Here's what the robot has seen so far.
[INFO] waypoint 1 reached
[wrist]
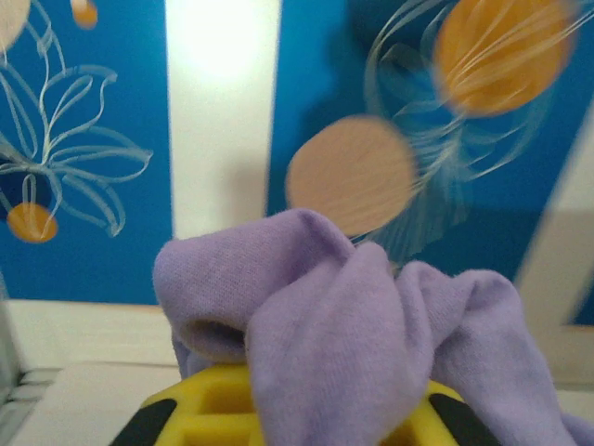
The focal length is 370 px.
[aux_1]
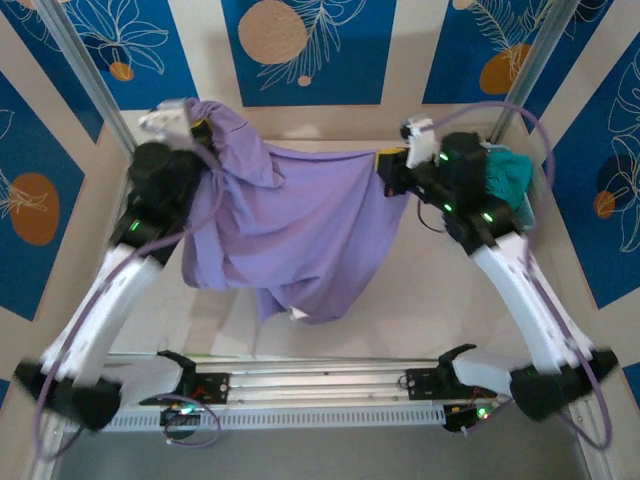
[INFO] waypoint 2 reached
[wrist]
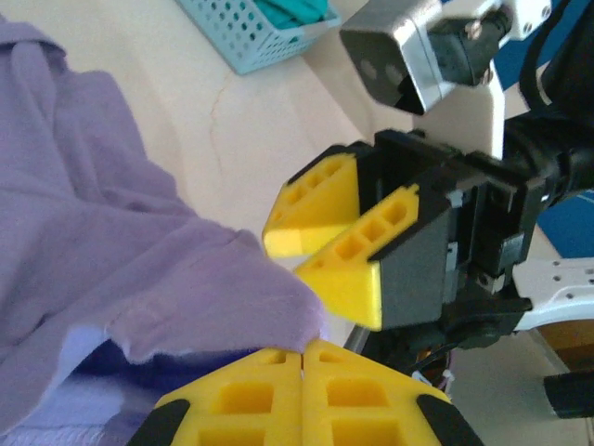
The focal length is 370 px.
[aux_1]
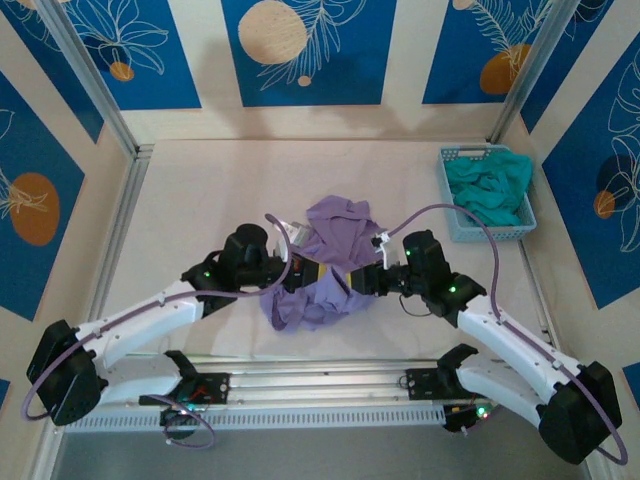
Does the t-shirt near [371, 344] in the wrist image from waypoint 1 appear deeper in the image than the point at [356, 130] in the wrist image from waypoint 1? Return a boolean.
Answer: False
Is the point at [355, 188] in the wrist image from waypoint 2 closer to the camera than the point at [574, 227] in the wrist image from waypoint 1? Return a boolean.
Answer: True
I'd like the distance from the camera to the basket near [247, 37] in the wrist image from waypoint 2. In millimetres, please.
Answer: 435 mm
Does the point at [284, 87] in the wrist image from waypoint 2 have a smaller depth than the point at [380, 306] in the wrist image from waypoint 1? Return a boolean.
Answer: False
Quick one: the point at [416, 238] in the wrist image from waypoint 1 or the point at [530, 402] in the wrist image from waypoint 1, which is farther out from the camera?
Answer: The point at [416, 238] in the wrist image from waypoint 1
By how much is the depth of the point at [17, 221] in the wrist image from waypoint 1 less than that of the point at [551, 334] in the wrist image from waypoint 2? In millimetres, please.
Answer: 316 mm
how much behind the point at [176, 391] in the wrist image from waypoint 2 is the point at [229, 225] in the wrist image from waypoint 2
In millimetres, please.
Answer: 293 mm
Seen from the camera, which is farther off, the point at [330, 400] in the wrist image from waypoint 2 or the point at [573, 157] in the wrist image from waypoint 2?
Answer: The point at [573, 157] in the wrist image from waypoint 2
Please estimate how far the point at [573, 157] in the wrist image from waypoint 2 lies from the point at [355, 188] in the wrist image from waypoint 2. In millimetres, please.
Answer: 112 mm
